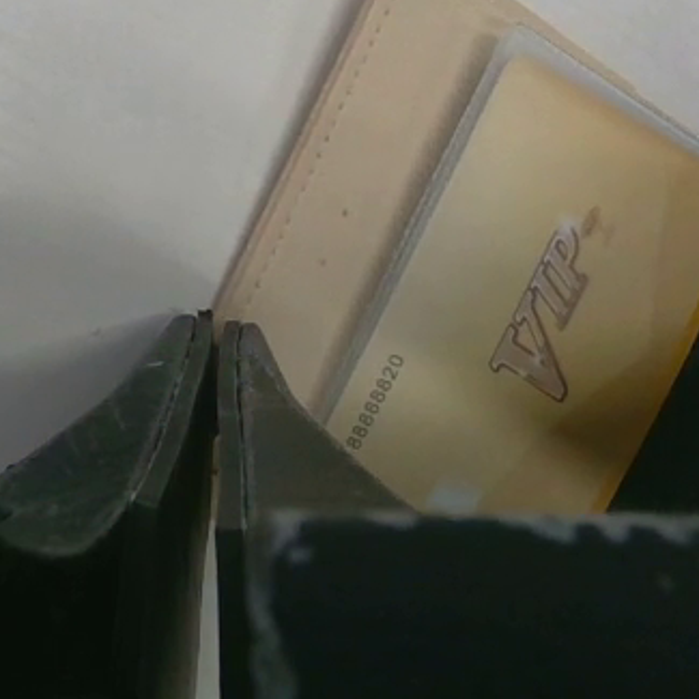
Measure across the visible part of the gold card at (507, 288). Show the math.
True span ≈ 5.7 cm
Edges: (405, 237), (676, 373)
Span in the image = √((676 − 405)² + (373 − 237)²) = 303 px
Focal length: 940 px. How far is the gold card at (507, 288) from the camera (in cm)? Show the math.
Distance from the camera = focal length × true span / span in the image = 940 × 5.7 / 303 = 17.7 cm
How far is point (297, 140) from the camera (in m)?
0.161
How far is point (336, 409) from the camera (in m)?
0.160
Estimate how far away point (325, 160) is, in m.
0.161
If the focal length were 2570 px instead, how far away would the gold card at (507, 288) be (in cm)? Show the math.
Distance from the camera = focal length × true span / span in the image = 2570 × 5.7 / 303 = 48.3 cm
